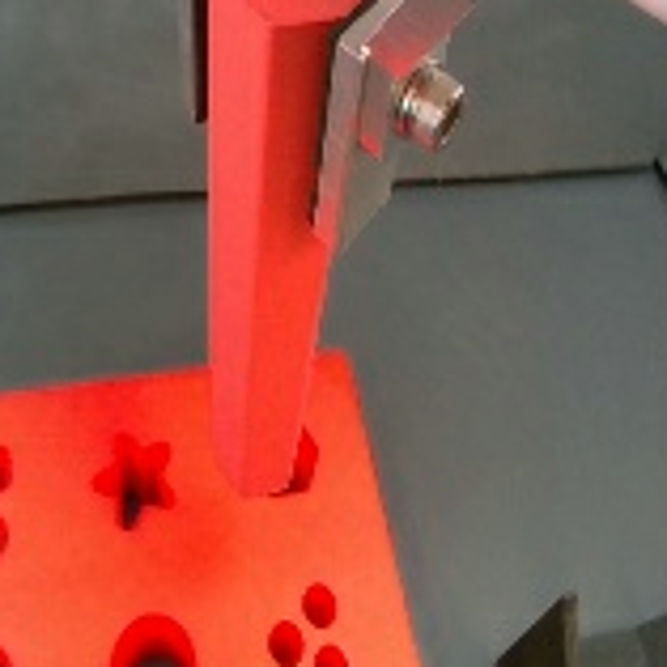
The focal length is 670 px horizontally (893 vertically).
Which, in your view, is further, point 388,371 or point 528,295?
point 528,295

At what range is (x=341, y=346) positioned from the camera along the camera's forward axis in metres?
0.421

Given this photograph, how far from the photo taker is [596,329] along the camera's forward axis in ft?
1.534

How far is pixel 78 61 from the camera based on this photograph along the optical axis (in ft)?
1.336

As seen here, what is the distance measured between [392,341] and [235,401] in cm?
24.8

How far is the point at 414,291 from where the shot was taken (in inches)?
17.81

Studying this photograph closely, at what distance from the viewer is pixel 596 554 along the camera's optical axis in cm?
39.4

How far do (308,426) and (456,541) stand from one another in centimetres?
10.4

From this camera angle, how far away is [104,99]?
416 mm

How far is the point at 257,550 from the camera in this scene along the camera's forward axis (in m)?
0.303

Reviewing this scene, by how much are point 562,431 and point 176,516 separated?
243 mm

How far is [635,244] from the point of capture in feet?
1.675

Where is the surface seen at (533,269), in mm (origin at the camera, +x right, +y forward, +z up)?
(136, 481, 34)

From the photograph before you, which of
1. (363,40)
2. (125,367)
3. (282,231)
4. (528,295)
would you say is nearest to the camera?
(363,40)

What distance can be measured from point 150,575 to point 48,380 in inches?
5.25

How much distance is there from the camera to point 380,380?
417 millimetres

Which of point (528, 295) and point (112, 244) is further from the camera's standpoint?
point (528, 295)

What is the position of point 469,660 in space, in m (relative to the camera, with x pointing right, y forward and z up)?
(0.067, 0.353, -0.122)

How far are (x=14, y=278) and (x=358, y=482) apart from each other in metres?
0.236

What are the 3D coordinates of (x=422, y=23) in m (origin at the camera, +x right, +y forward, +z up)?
(0.015, 0.110, 0.038)

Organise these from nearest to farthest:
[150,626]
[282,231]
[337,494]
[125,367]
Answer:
[282,231], [150,626], [337,494], [125,367]

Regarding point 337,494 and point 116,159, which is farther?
point 116,159
